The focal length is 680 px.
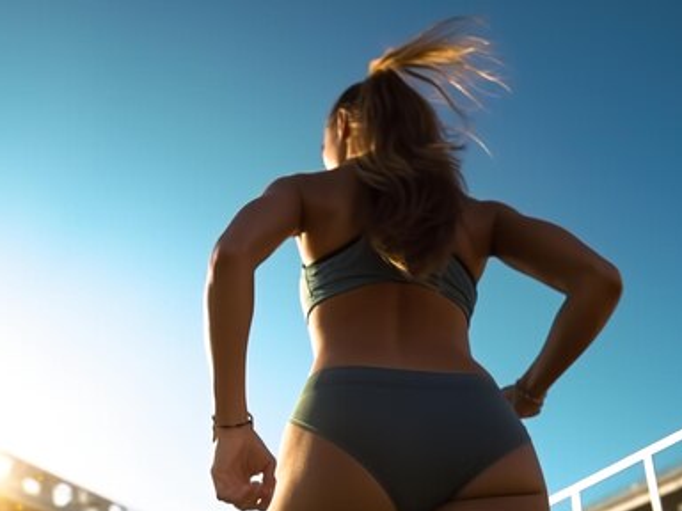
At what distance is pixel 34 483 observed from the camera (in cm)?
1550

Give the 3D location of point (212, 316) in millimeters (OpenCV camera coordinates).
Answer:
(-230, 109, 1221)

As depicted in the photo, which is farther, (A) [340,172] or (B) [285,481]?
(A) [340,172]

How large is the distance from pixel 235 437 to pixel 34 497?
16506 millimetres

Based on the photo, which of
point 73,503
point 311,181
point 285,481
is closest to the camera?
point 285,481

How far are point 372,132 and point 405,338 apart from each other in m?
0.52

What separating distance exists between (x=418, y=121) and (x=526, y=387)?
0.74 metres

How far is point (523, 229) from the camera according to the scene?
1.61m

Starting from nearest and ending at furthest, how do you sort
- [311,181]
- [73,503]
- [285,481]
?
[285,481] < [311,181] < [73,503]

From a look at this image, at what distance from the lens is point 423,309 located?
1405 mm

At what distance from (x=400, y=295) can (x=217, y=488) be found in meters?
0.51

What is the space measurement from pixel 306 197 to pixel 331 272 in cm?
16

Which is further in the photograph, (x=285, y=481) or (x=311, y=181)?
(x=311, y=181)

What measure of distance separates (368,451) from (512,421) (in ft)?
1.04

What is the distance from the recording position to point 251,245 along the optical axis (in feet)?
4.14

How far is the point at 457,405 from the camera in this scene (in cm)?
130

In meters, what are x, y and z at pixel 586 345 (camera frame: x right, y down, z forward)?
(0.60, 0.22, 1.66)

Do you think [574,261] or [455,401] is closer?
[455,401]

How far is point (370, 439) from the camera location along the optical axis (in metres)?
1.23

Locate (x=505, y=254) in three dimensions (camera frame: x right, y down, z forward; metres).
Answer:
(0.40, 0.00, 1.65)

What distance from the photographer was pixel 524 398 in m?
1.77

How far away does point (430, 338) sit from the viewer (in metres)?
1.38

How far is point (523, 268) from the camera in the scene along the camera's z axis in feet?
5.44
